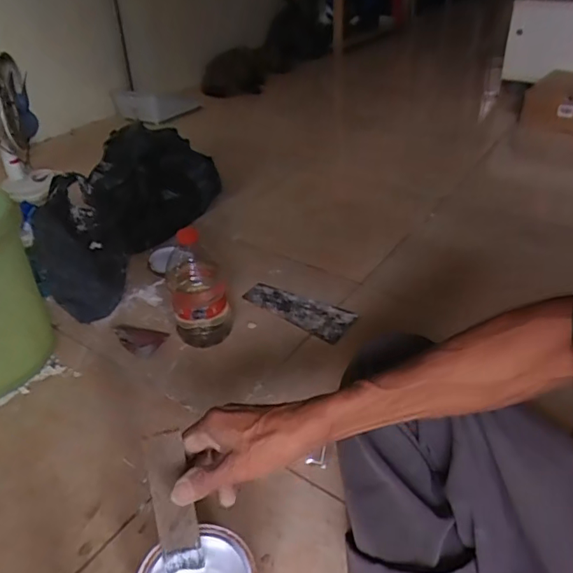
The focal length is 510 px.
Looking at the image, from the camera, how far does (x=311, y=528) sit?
59.4 centimetres

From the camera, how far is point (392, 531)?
0.452m

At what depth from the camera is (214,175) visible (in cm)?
128.2

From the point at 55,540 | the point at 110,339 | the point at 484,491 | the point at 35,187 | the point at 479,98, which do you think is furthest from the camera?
the point at 479,98

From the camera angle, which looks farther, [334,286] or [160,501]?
[334,286]

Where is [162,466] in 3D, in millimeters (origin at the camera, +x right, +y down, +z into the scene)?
(-108, 157, 442)

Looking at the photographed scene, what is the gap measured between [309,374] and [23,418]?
432mm

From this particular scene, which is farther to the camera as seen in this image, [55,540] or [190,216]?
[190,216]

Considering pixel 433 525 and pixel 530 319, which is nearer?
pixel 530 319

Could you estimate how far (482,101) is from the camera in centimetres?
209.7

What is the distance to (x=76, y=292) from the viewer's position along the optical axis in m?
0.908

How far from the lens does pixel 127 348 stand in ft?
2.807

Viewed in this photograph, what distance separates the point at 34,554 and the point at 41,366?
0.332 metres

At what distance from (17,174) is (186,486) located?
1.310 m

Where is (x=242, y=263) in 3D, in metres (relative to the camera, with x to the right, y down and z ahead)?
(-0.088, -0.046, 1.013)

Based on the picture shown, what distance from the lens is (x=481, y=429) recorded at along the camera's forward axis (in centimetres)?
45.8

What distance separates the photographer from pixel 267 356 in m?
0.820

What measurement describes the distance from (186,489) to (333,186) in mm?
927

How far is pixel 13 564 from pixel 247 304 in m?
0.519

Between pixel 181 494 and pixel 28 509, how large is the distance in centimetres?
32.1

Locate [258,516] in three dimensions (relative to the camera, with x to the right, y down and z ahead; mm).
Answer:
(-34, 279, 615)

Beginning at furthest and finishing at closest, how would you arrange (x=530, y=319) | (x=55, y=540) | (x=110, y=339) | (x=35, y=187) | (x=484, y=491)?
(x=35, y=187), (x=110, y=339), (x=55, y=540), (x=484, y=491), (x=530, y=319)

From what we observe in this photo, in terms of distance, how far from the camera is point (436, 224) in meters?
1.179
